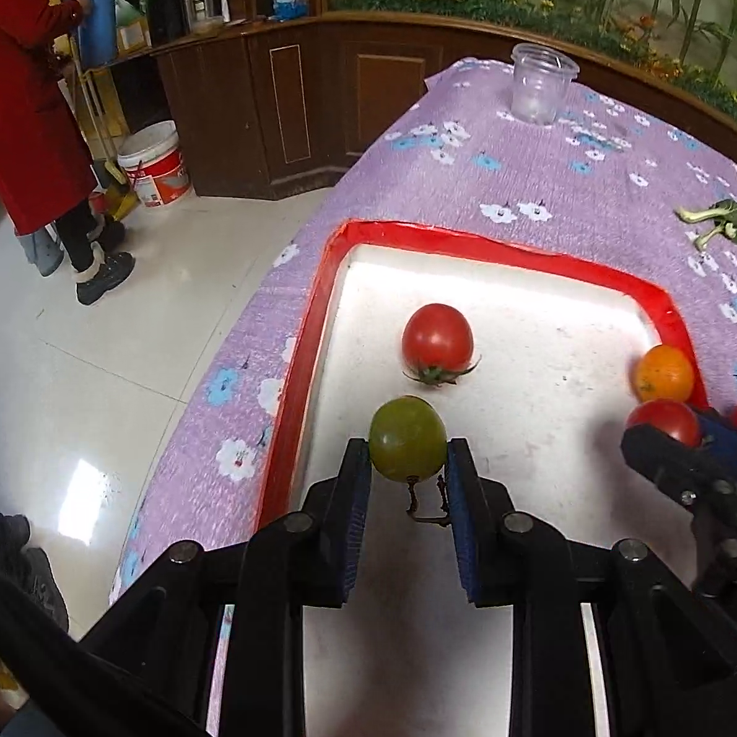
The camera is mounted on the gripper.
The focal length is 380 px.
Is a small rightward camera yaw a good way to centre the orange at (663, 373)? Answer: Yes
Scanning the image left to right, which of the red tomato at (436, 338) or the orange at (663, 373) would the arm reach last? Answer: The orange
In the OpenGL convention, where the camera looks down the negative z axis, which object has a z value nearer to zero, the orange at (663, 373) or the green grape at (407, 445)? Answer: The green grape
